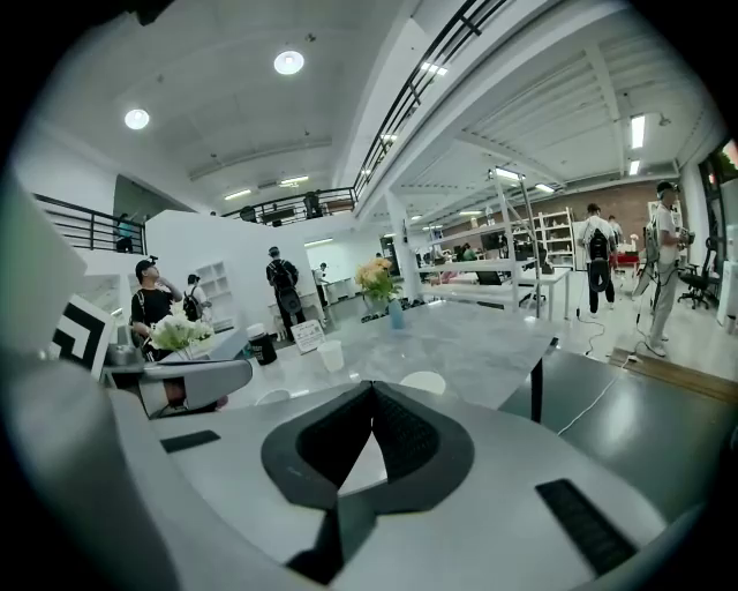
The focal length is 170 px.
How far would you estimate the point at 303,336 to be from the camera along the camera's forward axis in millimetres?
666

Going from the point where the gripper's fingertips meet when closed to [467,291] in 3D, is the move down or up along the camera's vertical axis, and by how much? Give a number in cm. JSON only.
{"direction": "up", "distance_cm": 15.5}

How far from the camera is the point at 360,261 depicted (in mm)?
5669

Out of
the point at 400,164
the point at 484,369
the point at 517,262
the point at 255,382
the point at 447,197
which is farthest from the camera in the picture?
the point at 447,197

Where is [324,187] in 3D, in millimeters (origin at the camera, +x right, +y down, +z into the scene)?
(-1850, -4184, 5826)

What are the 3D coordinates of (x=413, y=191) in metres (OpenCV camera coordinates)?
(0.914, -2.456, 3.581)

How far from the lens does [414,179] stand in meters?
3.235

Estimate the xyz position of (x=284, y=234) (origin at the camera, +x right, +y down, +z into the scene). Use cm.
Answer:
(-191.6, -135.8, 338.6)

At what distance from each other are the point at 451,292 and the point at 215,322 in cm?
445.5

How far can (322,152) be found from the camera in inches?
189.24

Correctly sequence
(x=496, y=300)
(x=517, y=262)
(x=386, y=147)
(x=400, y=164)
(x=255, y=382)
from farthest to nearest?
(x=386, y=147)
(x=400, y=164)
(x=496, y=300)
(x=517, y=262)
(x=255, y=382)

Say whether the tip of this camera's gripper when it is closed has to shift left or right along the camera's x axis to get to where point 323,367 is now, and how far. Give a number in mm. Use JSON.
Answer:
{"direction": "left", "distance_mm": 152}

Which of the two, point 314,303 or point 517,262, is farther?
point 314,303

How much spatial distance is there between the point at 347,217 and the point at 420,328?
17.318 ft

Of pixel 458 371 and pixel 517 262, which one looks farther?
pixel 517 262

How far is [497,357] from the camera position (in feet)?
1.184

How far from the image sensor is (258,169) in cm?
443.0

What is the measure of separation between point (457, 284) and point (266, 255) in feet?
12.542

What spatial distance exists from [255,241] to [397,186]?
3.063 m

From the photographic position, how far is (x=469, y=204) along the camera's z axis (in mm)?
2152

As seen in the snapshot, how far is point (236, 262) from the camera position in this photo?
2971 millimetres

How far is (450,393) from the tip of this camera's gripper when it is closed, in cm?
29.0

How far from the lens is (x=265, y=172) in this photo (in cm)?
464.5

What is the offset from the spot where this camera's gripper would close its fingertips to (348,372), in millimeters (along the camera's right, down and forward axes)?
(-63, 157, 362)

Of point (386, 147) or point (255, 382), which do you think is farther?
point (386, 147)

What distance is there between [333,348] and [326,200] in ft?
19.310

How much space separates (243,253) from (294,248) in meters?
1.065
